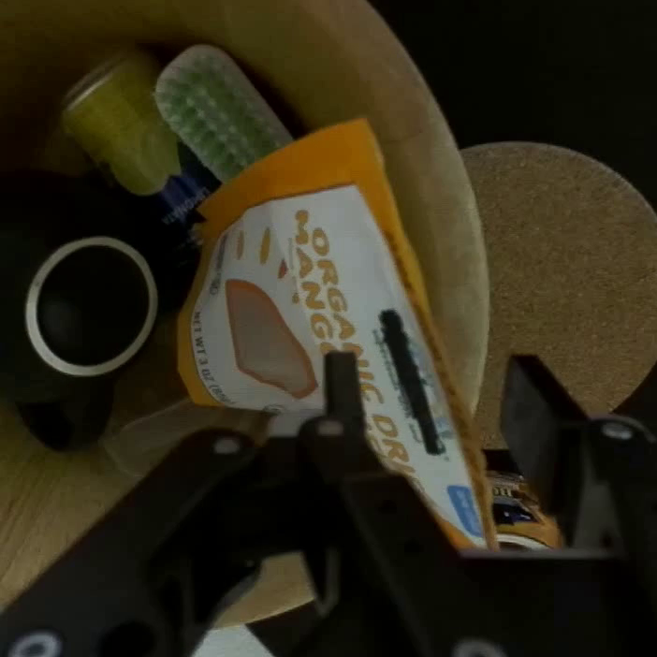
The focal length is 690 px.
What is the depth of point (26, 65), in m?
0.322
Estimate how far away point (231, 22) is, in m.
0.268
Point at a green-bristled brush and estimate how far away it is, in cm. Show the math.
Location: (213, 108)
Edge pixels: (181, 139), (252, 84)
Size in the image = √((252 - 181)² + (139 - 84)²) = 90 px
Physical size ≈ 3.9 cm
Distance = focal length × physical size / size in the image = 690 × 3.9 / 90 = 29.9 cm
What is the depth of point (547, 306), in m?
0.376
